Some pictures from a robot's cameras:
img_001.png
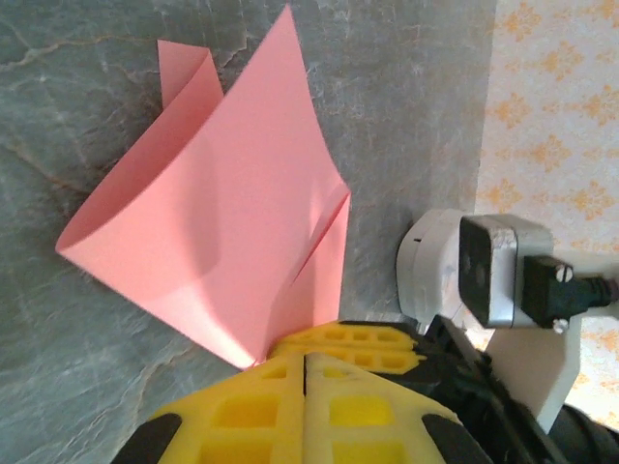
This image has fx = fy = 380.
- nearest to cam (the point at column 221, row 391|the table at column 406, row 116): The point at column 221, row 391.
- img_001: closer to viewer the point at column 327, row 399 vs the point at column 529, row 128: The point at column 327, row 399.
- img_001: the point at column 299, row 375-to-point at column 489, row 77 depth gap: 56.2 cm.
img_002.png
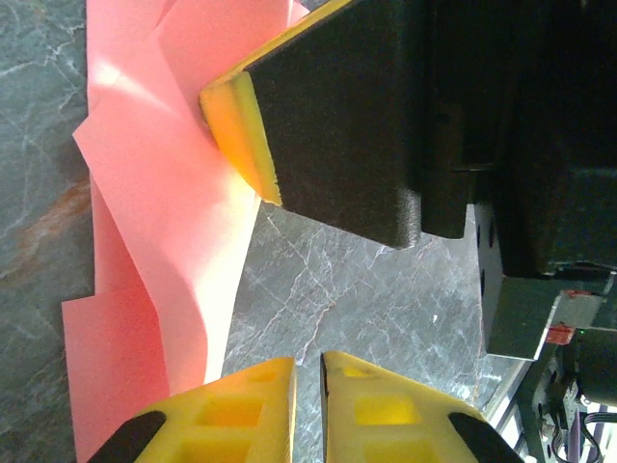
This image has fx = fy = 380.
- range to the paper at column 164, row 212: 10.4 cm.
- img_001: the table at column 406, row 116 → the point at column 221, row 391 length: 27.6 cm.
